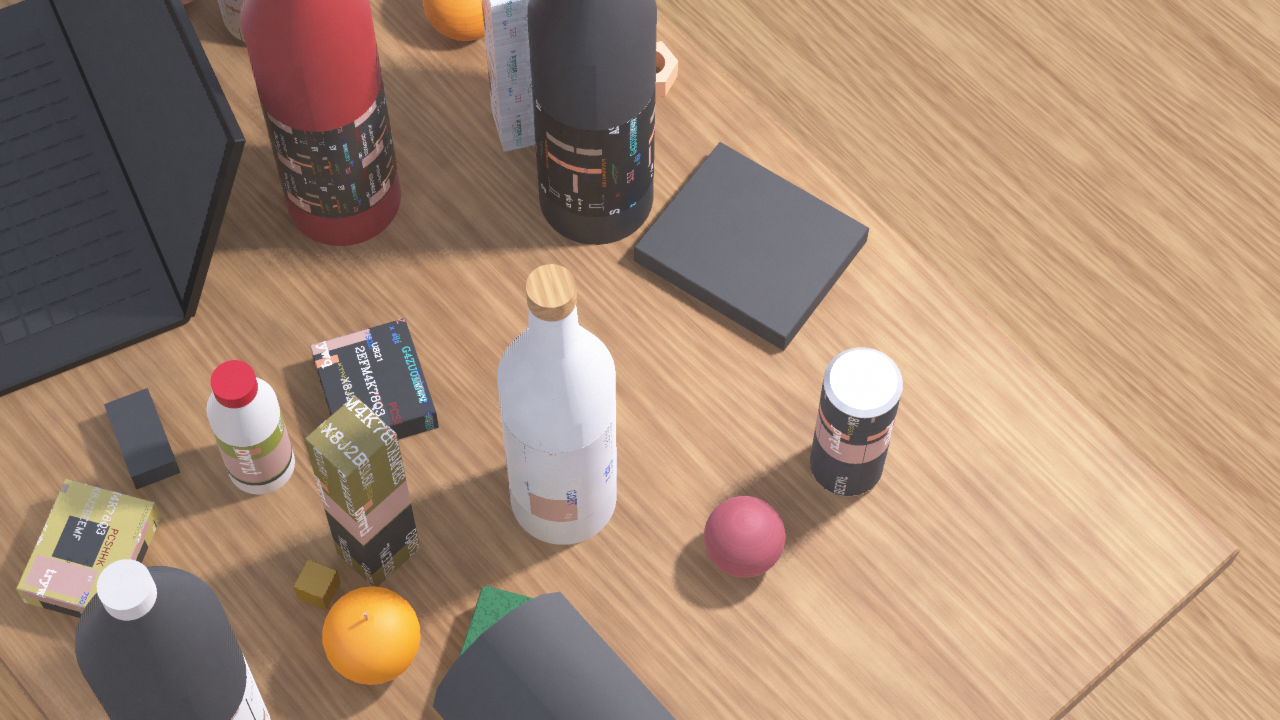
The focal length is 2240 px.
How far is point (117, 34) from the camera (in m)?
1.660
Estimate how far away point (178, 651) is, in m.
1.268
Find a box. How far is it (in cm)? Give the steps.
Location: (378, 376)
Opposite edges: (326, 401), (422, 371)
Size in pixels = √((422 - 326)² + (401 - 371)²) = 101 px
Actual size ≈ 7.2 cm
Depth = focal length · actual size / size in pixels = 2240 · 7.2 / 101 = 159.7 cm
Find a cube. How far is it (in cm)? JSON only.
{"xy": [317, 584], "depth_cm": 154.2}
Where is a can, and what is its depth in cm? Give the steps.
Location: (855, 421)
Opposite edges: (817, 413), (892, 430)
Size in pixels = √((892 - 817)² + (430 - 413)²) = 77 px
Actual size ≈ 5.2 cm
Depth = focal length · actual size / size in pixels = 2240 · 5.2 / 77 = 151.3 cm
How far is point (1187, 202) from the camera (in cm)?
268.3
